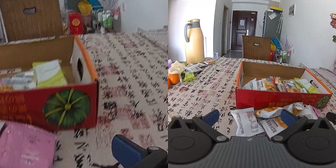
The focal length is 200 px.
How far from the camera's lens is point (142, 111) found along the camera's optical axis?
11.42 inches

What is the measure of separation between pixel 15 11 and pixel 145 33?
0.83 meters

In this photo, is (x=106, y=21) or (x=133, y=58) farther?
(x=106, y=21)

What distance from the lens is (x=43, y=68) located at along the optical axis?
1.100 ft

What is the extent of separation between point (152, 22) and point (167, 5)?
0.879 feet

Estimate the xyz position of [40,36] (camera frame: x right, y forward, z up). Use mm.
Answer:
(-274, 1219, 309)

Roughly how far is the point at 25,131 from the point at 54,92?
56 millimetres

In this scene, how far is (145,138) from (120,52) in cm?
32.9

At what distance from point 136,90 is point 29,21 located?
3.327ft

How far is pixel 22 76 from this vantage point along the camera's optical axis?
1.141ft

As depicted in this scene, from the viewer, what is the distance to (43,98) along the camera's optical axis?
0.733 feet

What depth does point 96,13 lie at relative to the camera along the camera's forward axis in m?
2.10

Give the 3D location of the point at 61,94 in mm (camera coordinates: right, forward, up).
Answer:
(-26, 225, -12)

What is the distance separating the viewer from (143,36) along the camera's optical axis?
2.202 feet

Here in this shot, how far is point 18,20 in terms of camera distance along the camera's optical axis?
1.14m

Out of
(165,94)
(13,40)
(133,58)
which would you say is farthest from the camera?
(13,40)

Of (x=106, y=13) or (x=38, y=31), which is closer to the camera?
(x=38, y=31)

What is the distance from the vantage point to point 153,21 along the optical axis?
4.181 feet

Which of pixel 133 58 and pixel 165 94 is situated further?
pixel 133 58

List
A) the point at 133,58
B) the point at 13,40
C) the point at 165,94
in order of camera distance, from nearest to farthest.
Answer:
the point at 165,94, the point at 133,58, the point at 13,40

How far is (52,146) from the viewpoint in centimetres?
20.9

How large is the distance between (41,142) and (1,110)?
66mm

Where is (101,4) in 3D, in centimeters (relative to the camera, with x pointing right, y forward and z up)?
(26.5, 247.1, 105.1)
